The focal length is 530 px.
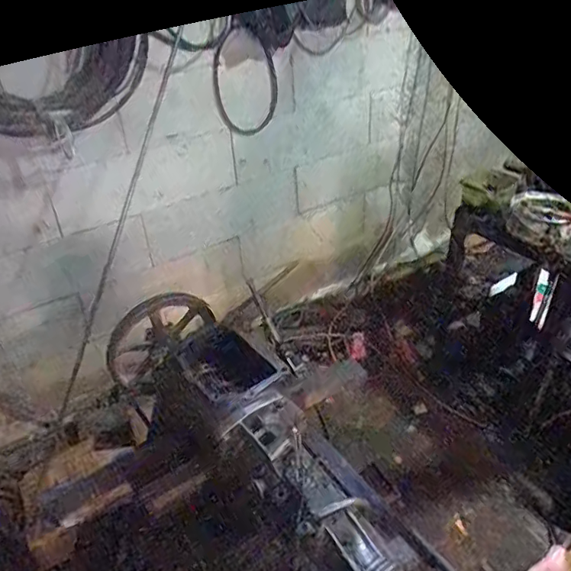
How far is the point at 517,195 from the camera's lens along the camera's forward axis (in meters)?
1.460

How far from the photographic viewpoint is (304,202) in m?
1.927

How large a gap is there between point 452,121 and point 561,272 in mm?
843

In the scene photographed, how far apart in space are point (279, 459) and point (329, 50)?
4.627 ft

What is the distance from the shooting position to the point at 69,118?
115.6 centimetres

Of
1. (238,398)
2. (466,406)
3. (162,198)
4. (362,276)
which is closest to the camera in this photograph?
(238,398)

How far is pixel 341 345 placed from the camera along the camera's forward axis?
1.928 metres

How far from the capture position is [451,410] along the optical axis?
1.704m

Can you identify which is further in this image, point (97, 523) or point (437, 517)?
point (437, 517)

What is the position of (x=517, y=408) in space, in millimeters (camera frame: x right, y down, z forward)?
(702, 370, 1606)

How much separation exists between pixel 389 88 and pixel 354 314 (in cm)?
85.4

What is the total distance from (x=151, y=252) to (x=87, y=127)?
1.445 ft

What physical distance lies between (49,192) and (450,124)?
4.752 ft

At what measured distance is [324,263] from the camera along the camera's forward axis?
6.968ft

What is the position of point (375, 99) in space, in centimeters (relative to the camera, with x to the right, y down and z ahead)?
(32.6, -67.0, 191.7)

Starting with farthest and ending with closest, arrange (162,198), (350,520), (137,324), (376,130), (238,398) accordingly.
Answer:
(376,130), (162,198), (137,324), (238,398), (350,520)

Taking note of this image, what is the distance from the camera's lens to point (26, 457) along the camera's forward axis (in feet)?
5.410

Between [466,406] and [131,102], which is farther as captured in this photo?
[466,406]

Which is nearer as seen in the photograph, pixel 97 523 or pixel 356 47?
pixel 97 523

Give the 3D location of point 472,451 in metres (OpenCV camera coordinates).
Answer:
(0.571, 0.508, 1.626)

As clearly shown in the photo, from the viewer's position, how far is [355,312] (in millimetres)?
2100

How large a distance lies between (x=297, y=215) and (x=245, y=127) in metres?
0.391

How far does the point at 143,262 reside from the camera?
1588 millimetres
